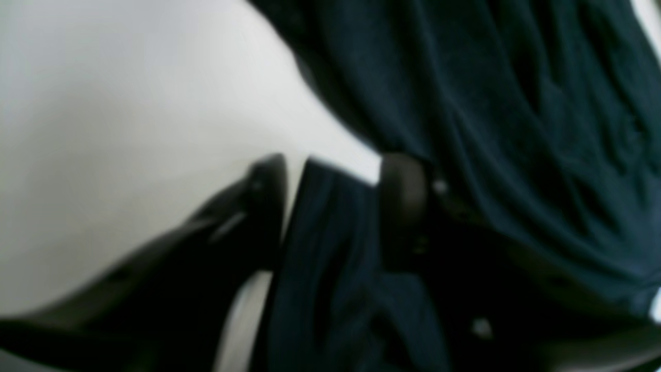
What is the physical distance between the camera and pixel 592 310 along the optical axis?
5.1 centimetres

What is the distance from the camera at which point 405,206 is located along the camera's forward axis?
90mm

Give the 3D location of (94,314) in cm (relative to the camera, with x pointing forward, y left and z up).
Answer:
(4.8, 4.2, -2.2)

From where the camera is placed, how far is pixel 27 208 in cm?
8.0

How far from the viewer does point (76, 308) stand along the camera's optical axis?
1.94 inches

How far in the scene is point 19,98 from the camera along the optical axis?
7.7 centimetres

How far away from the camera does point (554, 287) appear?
2.21 inches

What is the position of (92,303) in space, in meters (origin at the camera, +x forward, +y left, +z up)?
(0.050, 0.044, -0.021)

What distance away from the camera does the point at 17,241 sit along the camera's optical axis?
79 mm

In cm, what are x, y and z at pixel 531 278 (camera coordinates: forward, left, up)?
(5.8, -4.1, -1.9)

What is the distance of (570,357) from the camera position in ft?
0.139

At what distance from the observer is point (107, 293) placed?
0.053m
